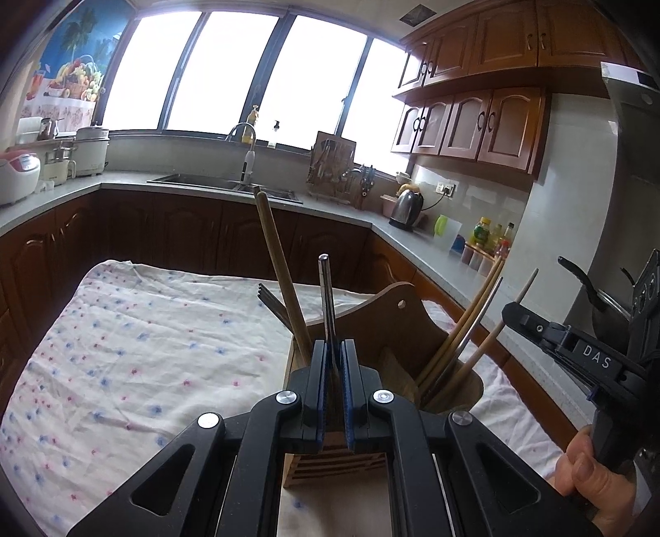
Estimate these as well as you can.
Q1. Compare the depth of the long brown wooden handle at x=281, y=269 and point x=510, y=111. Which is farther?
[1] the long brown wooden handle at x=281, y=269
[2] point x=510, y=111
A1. 2

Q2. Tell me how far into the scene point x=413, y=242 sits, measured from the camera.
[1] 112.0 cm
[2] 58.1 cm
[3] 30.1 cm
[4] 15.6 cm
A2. 1

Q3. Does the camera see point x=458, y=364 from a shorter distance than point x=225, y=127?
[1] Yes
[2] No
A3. 1

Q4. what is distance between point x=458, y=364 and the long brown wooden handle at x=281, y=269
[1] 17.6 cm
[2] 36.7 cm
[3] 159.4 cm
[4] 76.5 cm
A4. 1

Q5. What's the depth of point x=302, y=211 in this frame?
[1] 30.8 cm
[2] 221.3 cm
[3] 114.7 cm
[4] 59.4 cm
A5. 3

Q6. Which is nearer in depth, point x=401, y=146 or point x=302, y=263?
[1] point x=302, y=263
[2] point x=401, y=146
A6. 1

